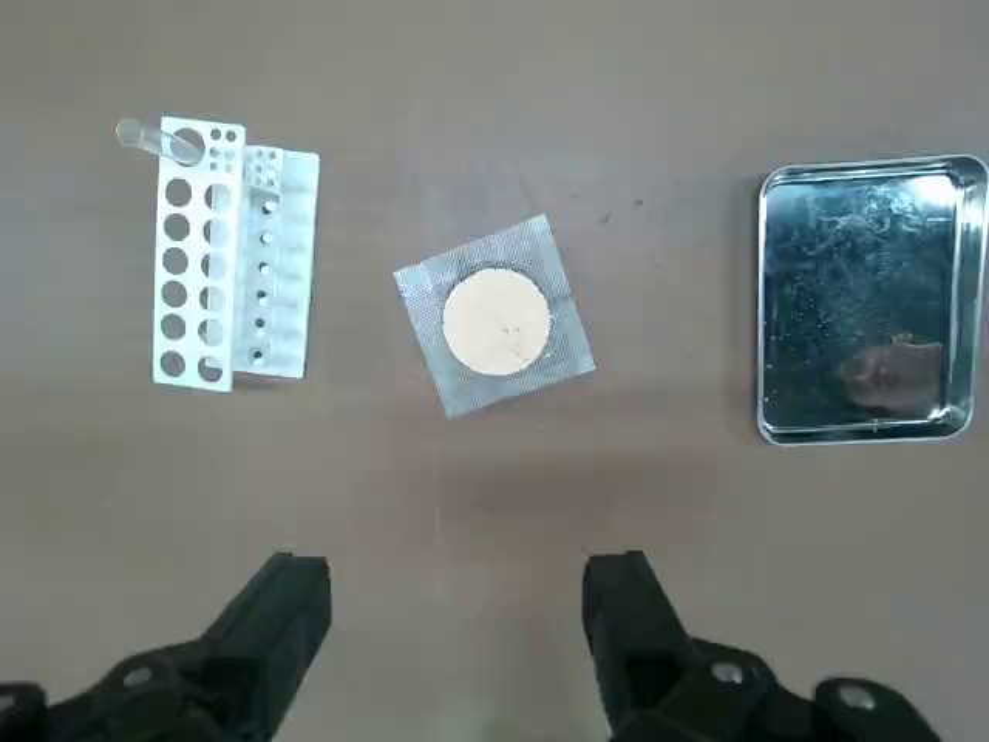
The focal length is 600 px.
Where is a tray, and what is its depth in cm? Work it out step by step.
Pixel: (870, 246)
Edge pixels: (873, 163), (873, 439)
Apparent size = 439 - 163 = 276 px
True size ≈ 26.2 cm
Distance from the camera = focal length · true size / apparent size = 600 · 26.2 / 276 = 57.0 cm
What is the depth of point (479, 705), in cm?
65.8
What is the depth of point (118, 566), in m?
0.651
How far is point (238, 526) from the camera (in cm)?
63.7
